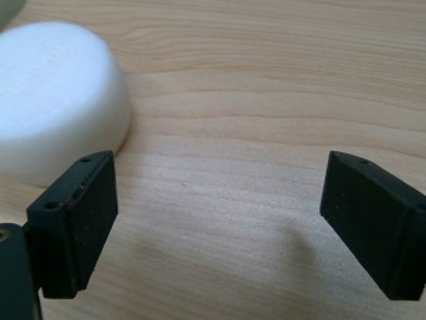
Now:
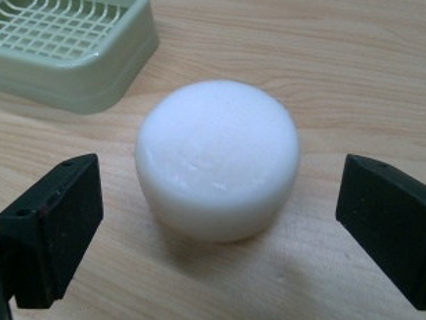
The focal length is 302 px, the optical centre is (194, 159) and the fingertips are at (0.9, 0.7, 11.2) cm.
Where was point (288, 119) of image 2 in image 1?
[105, 52]
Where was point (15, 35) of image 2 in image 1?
out of view
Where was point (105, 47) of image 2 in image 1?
out of view
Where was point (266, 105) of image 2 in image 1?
[82, 41]
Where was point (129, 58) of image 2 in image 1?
out of view
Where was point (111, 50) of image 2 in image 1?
out of view
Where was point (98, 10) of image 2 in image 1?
out of view
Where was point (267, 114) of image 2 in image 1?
[81, 49]
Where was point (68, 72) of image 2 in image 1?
out of view
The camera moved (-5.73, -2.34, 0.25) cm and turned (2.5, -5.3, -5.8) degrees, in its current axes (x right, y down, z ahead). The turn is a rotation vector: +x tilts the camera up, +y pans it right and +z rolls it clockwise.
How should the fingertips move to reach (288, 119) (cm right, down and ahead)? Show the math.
Match in image 1: (105, 52)
Lens distortion: small
Without the rotation = (105, 52) rotated by (-2.5, 5.3, 5.8) degrees = (146, 62)
Parallax in x = 146 - 288 = -142 px
Pixels from centre = 146 - 194 = -48 px
Depth = (focal length · move right - pixels from centre · move ahead) / parallax = (302 · (-5.73) - (-48) · 0.25) / (-142) = (-1730.46 - (-12)) / (-142) = -1718.46 / (-142) = 12.1 cm
Right of the camera = (x - centre x) · depth / focal length = (288 - 194) · 12.1 / 302 = 3.8 cm
Down from the camera = (y - centre y) · depth / focal length = (119 - 159) · 12.1 / 302 = -1.6 cm
From the fingertips = (right, down, depth) - fingertips = (3.8, -1.6, 12.1) - (0.9, 0.7, 11.2) = (2.9, -2.3, 0.9) cm
Between the fingers? no
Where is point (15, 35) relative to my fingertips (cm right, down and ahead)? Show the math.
Match in image 1: out of view, so can't triangulate
Depth ≈ 19.5 cm
Right of the camera ≈ -11.7 cm
Down from the camera ≈ -8.1 cm
From the fingertips = (right, down, depth) - fingertips = (-11.7, -8.1, 19.5) - (0.9, 0.7, 11.2) = (-12.6, -8.8, 8.3) cm
Between the fingers? no
